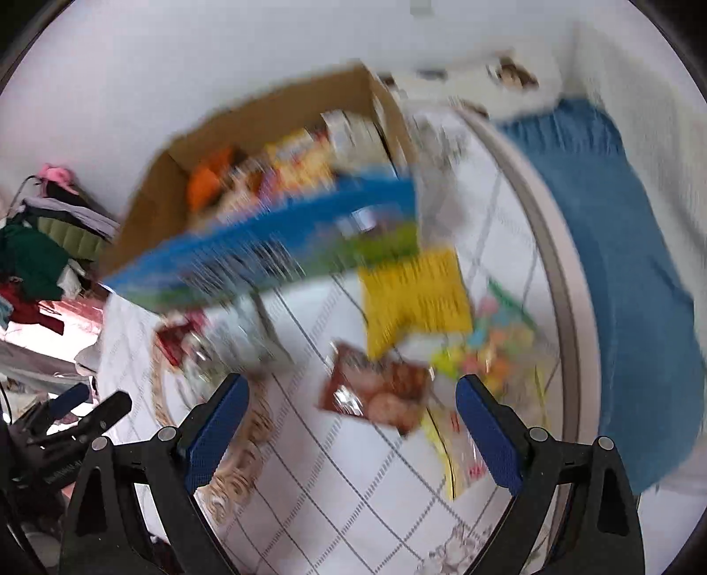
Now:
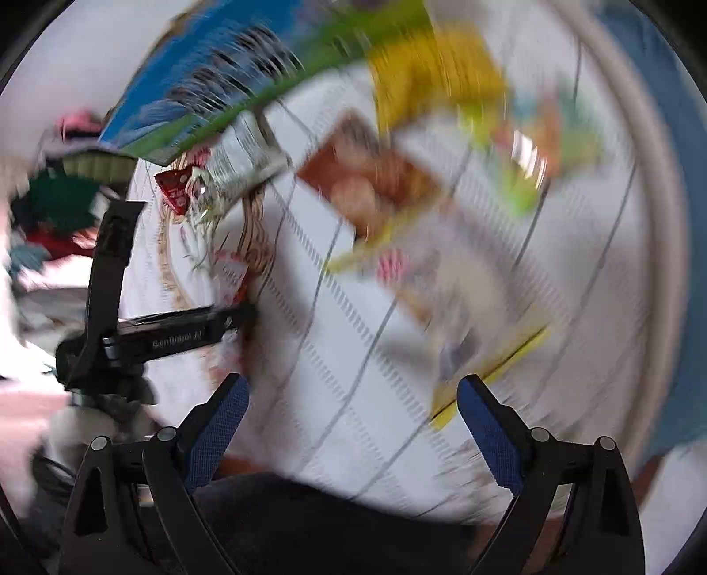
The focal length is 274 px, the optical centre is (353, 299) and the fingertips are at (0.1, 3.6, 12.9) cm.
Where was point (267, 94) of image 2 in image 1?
[267, 286]
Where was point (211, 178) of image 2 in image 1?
[215, 353]
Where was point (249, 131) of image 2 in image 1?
[253, 322]
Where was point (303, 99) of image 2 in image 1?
[300, 300]
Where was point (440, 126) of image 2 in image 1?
[419, 341]
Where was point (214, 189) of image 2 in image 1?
[220, 365]
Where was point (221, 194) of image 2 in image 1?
[225, 371]
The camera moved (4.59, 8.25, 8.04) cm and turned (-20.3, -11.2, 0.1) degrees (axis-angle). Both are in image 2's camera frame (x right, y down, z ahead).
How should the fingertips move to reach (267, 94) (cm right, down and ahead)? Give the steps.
Same point in image 1: (267, 286)
Lens distortion: too large to triangulate
Depth by eye ≈ 20.0 cm
Right of the camera ≈ -8.3 cm
Down from the camera ≈ -19.9 cm
Offset = (right, down, depth) - fingertips = (-8.3, -19.9, 20.0) - (0.1, 3.6, 12.9) = (-8.4, -23.5, 7.1) cm
If I closed now, would that point be between the fingertips? no
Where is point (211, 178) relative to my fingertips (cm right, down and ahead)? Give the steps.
Same point in image 1: (215, 353)
Lens distortion: too large to triangulate
Depth by eye ≈ 24.7 cm
Right of the camera ≈ -15.4 cm
Down from the camera ≈ -13.1 cm
Offset = (right, down, depth) - fingertips = (-15.4, -13.1, 24.7) - (0.1, 3.6, 12.9) = (-15.5, -16.7, 11.8) cm
If I closed now, would that point be between the fingertips? no
